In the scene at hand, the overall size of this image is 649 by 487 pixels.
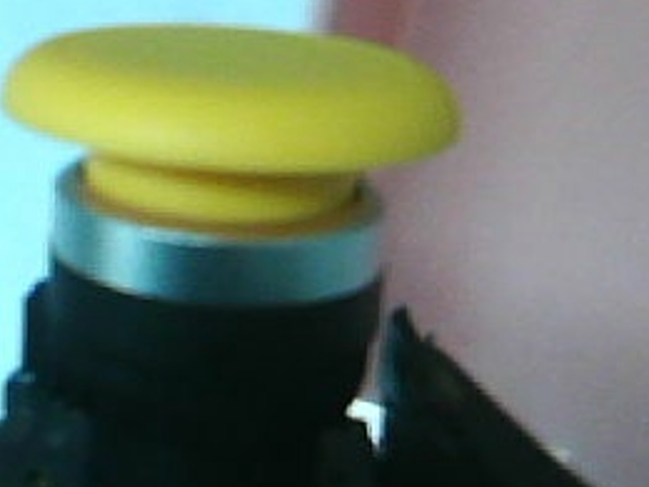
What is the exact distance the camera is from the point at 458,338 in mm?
350

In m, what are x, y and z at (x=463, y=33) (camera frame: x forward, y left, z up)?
(0.362, -0.040, 0.061)

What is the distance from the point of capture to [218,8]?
0.372m

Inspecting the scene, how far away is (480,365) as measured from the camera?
1.144 feet

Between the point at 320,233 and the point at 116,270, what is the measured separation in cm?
1.6

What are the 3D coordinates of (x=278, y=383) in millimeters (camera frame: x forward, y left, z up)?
(94, 4, -10)

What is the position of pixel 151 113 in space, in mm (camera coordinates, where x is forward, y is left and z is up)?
(87, 12, 9)

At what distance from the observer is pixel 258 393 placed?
3.68 inches

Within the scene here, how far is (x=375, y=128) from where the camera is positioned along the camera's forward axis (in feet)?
0.294

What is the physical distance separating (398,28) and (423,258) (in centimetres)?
6.5

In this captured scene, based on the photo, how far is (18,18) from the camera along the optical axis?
0.377 meters

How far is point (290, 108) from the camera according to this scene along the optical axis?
0.087 metres

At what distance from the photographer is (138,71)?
0.090 m

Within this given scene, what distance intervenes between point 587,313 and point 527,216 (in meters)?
0.030

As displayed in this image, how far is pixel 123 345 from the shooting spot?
3.63 inches
